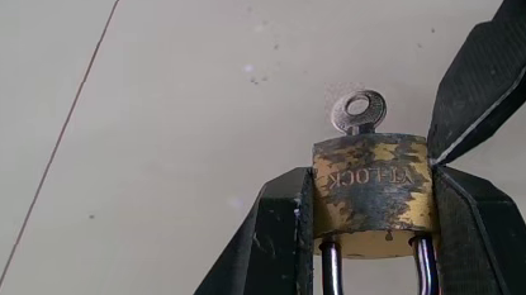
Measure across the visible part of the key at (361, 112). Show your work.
True size ~ 1.2 cm
Opposite edges: (331, 112), (385, 112)
Apparent size = 385 - 331 = 54 px
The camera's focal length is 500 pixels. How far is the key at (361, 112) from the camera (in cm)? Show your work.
Distance from the camera = focal length * true size / apparent size = 500 * 1.2 / 54 = 11.1 cm
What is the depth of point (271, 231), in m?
0.073
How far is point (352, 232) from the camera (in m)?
0.089
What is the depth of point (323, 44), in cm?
29.1
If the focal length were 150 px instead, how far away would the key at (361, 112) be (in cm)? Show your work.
Distance from the camera = focal length * true size / apparent size = 150 * 1.2 / 54 = 3.3 cm
